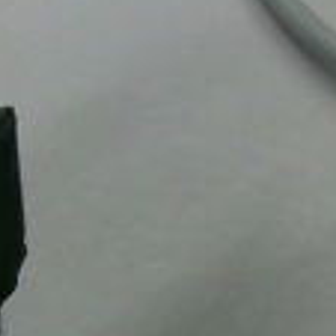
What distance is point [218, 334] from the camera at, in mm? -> 138
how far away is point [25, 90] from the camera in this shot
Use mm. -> 171
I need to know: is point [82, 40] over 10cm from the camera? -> yes
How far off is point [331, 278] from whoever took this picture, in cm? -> 13.9
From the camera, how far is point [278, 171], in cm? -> 15.1
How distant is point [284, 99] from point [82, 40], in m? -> 0.058
